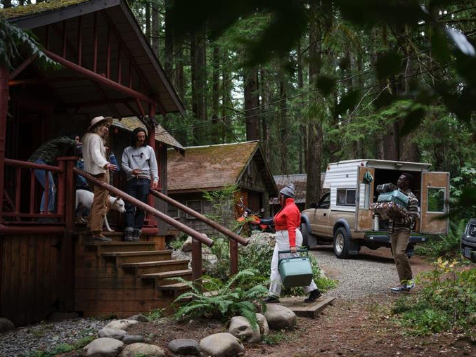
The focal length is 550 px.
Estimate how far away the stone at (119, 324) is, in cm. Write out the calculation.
Opposite edges: (107, 323), (137, 323)
Actual size ~ 35.6 cm
Apparent size = 137 - 107 = 30 px
Depth = focal length * actual size / apparent size = 550 * 35.6 / 30 = 652.7 cm
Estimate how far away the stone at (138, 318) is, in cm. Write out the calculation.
Opposite edges: (127, 318), (148, 318)
Actual size ~ 27.5 cm
Apparent size = 148 - 127 = 21 px
Depth = focal length * actual size / apparent size = 550 * 27.5 / 21 = 720.2 cm
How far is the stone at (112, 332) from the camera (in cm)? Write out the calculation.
Opposite edges: (98, 331), (126, 334)
Actual size ~ 31.9 cm
Apparent size = sqrt((126 - 98)**2 + (334 - 331)**2) = 28 px
Depth = focal length * actual size / apparent size = 550 * 31.9 / 28 = 626.6 cm
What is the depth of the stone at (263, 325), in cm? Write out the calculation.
Opposite edges: (259, 312), (266, 336)
Actual size ~ 31.3 cm
Apparent size = sqrt((266 - 259)**2 + (336 - 312)**2) = 25 px
Depth = focal length * actual size / apparent size = 550 * 31.3 / 25 = 688.6 cm
